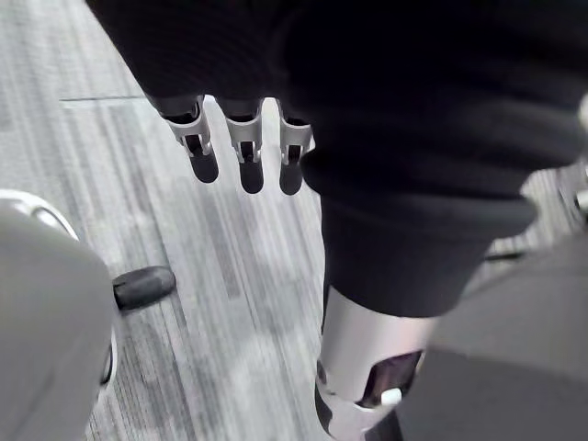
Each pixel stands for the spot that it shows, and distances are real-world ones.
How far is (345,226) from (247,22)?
0.048 metres

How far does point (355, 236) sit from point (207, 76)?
56mm

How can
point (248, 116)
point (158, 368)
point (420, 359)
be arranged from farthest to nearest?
point (158, 368)
point (248, 116)
point (420, 359)

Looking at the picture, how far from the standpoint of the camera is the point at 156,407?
53.7 cm

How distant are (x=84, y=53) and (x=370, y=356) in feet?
2.463

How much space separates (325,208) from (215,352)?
2.025ft

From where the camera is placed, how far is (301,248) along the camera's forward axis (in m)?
0.705

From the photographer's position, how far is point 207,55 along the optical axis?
6.7cm

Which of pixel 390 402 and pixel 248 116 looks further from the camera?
pixel 248 116

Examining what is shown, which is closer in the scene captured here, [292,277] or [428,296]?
[428,296]

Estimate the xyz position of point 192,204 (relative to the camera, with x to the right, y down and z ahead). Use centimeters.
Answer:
(-24.1, -5.2, 60.4)

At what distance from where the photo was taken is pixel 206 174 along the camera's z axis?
6.87 inches

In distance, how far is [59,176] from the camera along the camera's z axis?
0.513 metres

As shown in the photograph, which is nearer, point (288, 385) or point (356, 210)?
point (356, 210)

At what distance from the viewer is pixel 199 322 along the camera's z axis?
58.4 centimetres

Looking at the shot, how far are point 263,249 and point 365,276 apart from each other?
60.2 centimetres

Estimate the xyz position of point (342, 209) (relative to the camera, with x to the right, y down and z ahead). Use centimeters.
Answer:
(0.9, -0.5, 6.5)

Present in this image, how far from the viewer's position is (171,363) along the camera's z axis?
1.821ft

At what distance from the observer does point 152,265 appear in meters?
0.559

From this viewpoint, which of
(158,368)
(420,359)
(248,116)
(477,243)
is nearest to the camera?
(477,243)

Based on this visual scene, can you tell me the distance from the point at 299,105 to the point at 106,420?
26.87 inches

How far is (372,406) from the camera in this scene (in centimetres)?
9.4

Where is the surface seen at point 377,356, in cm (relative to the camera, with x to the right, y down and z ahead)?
(2.1, 3.7, 8.0)
